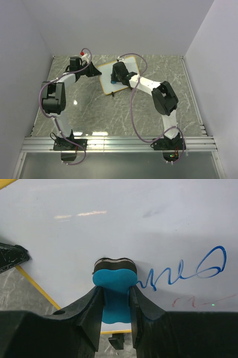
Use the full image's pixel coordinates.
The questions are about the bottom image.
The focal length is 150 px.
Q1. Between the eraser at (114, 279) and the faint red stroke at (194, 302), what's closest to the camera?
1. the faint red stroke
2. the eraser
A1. 2

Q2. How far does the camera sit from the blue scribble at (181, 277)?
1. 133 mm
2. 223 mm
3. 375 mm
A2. 1

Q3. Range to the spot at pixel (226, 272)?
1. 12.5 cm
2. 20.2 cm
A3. 1

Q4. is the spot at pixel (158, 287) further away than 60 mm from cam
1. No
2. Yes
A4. 2

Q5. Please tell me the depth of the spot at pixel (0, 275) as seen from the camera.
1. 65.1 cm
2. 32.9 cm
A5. 2

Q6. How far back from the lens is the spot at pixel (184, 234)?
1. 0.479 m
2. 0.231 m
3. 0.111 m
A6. 3

